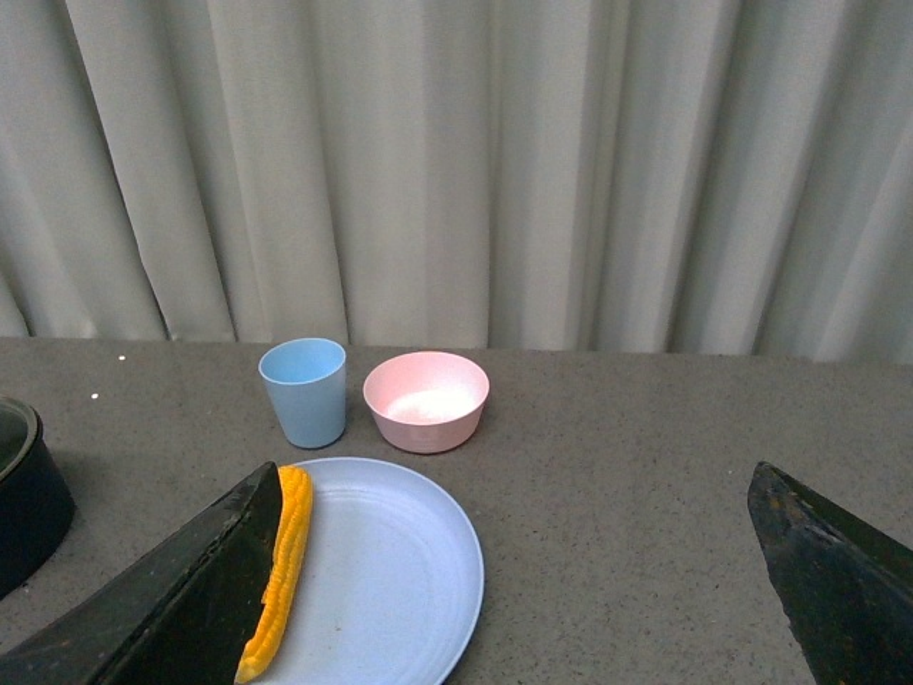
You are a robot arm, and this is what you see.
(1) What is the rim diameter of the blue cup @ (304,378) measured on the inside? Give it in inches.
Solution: 2.8
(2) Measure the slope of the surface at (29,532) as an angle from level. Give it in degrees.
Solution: 85
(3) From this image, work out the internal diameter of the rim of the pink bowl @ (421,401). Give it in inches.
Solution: 4.4
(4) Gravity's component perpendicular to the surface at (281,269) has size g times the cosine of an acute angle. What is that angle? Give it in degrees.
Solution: 83
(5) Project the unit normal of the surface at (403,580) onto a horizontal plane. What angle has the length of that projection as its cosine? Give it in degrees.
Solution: 88
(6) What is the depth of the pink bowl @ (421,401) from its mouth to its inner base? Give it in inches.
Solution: 1.7
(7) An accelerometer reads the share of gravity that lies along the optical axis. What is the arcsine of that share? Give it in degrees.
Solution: 30
